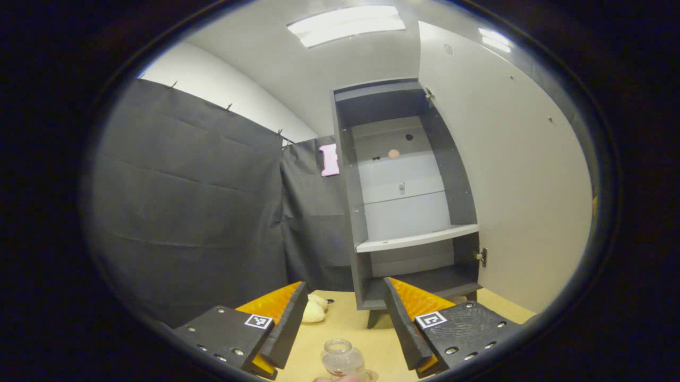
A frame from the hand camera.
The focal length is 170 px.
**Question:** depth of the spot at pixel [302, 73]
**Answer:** 1.45 m

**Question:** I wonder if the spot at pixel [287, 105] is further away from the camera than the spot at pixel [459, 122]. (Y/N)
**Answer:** Y

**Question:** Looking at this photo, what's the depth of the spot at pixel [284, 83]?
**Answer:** 1.57 m

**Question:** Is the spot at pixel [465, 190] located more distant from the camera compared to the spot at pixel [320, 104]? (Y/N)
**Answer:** N

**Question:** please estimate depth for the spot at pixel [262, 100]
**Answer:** 1.53 m

